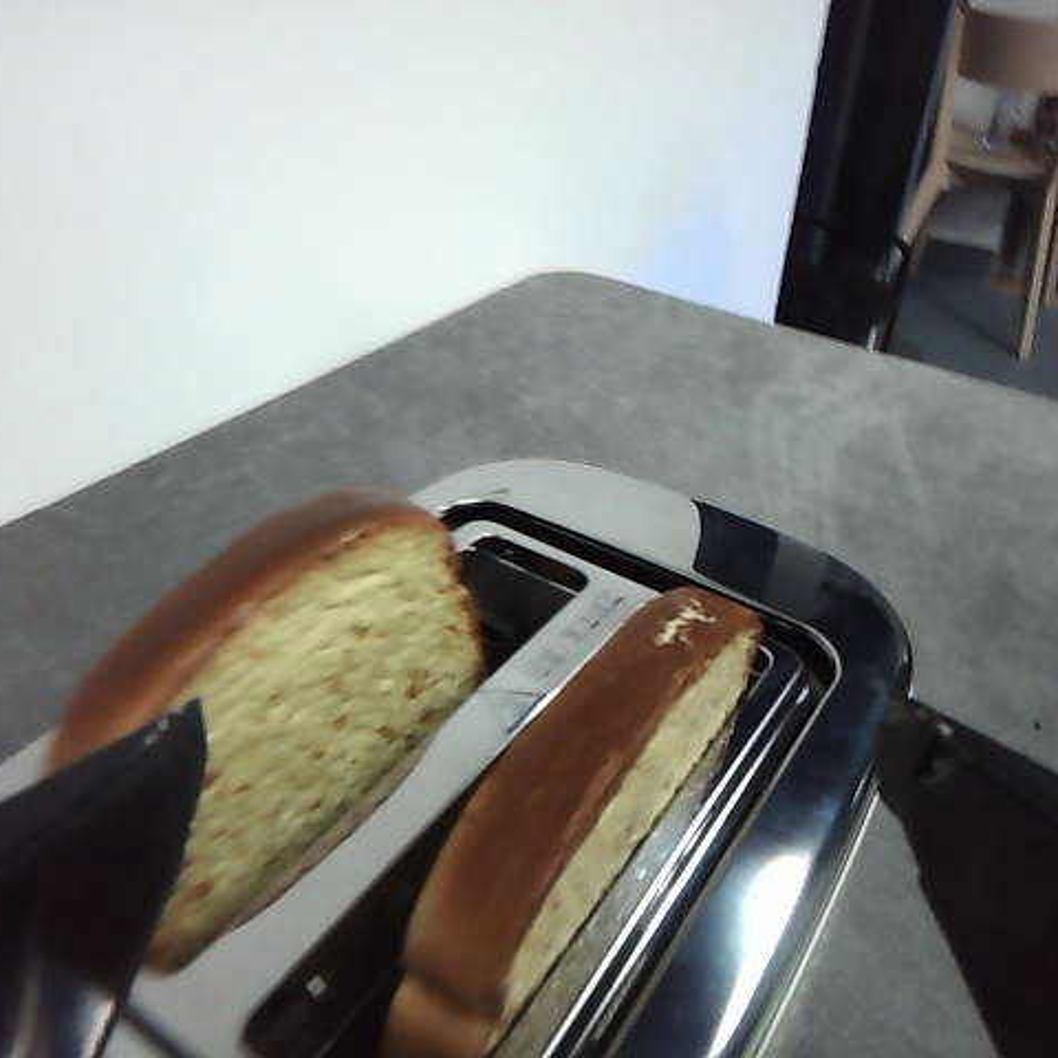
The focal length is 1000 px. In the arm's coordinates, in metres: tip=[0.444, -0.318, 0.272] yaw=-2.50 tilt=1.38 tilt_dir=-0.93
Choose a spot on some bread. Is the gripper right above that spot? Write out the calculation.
Bread: pixel (322, 706)
Where the gripper would land: (546, 935)
Gap right in the image: about -0.050 m
Gap up in the image: about 0.071 m
Image right, in the arm's axes = (cos(yaw), sin(yaw)) = (cos(-2.50), sin(-2.50)) = (-0.801, -0.598)
Image up, in the arm's axes = (-sin(yaw), cos(yaw)) = (0.598, -0.801)
Move = gap right * image right + gap up * image up = -0.050 * (-0.801, -0.598) + 0.071 * (0.598, -0.801) = (0.083, -0.027) m
New position = tip + move = (0.444, -0.318) + (0.083, -0.027) = (0.527, -0.345) m
Length of the move = sqrt(0.083^2 + (-0.027)^2) = 0.087 m
Lined up (within 0.02 m)? 0.087 >= 0.02, so no
